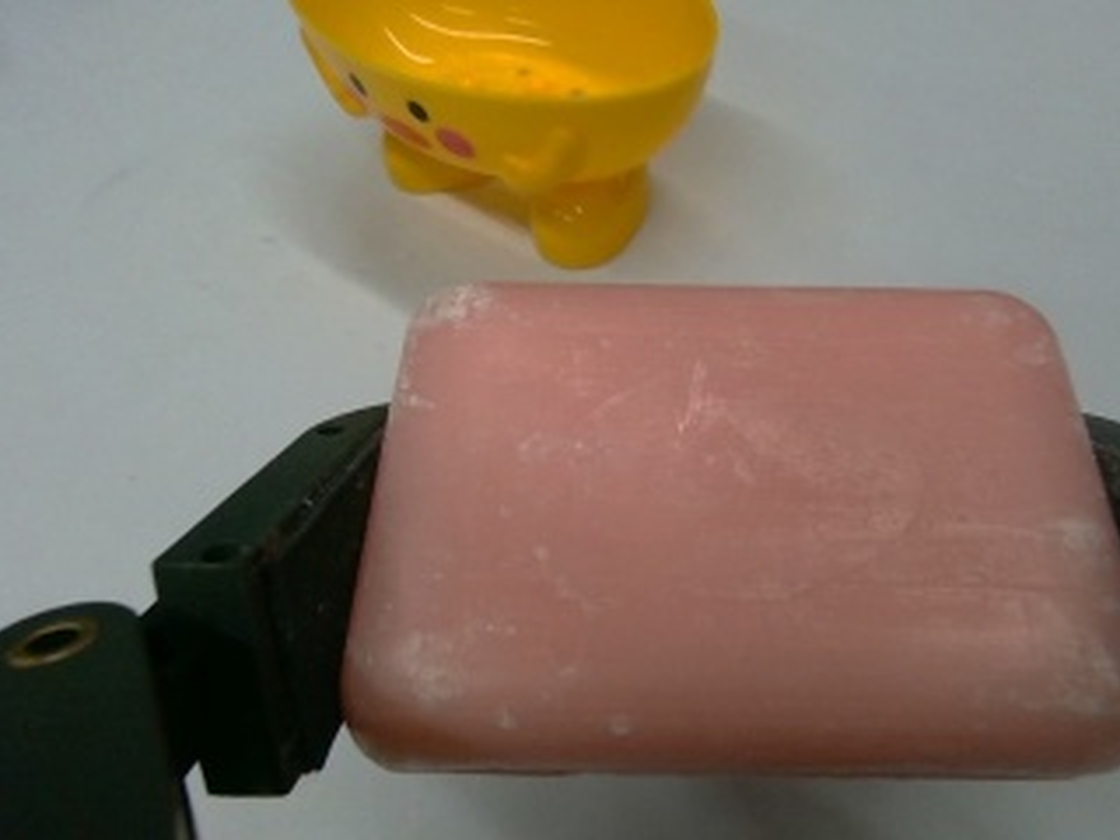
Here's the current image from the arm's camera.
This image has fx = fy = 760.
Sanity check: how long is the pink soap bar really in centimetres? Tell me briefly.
7.3 centimeters.
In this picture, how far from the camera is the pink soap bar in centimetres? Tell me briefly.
It's about 7.1 centimeters away.
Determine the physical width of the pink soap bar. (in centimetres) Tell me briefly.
About 4.9 centimeters.
